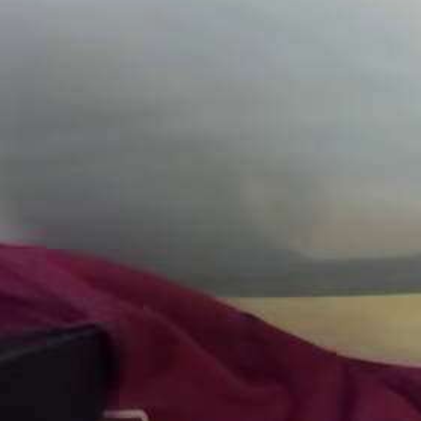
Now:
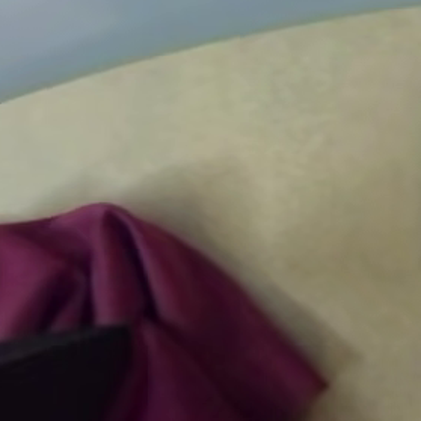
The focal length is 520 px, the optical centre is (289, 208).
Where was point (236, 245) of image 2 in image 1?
out of view
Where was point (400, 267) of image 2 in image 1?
out of view
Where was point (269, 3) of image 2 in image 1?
out of view
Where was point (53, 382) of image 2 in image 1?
on the gripper
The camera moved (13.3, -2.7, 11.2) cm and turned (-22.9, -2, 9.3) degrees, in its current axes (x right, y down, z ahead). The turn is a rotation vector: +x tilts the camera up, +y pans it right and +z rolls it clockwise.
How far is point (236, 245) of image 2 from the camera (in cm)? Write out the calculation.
In image 1: out of view, so can't triangulate
Depth by eye ≈ 15.3 cm
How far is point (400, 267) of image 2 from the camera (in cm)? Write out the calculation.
In image 1: out of view, so can't triangulate
Depth by eye ≈ 14.1 cm
